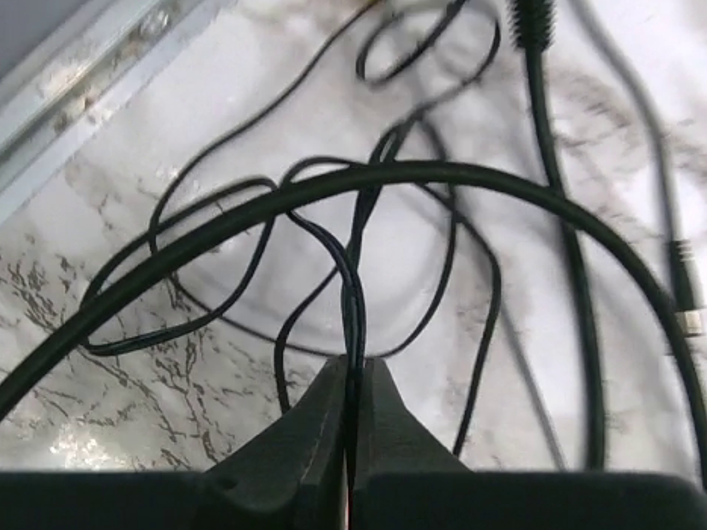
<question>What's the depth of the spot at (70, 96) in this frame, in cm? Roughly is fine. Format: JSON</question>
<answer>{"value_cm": 20}</answer>
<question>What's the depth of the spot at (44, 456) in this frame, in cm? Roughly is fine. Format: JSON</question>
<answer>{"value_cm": 18}</answer>
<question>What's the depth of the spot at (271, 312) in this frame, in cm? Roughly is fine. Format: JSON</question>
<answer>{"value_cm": 19}</answer>
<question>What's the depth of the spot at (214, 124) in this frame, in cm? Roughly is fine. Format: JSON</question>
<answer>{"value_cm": 19}</answer>
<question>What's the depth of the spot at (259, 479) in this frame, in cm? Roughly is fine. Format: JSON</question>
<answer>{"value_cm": 8}</answer>
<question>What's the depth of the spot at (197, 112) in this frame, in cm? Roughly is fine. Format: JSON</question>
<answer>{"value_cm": 19}</answer>
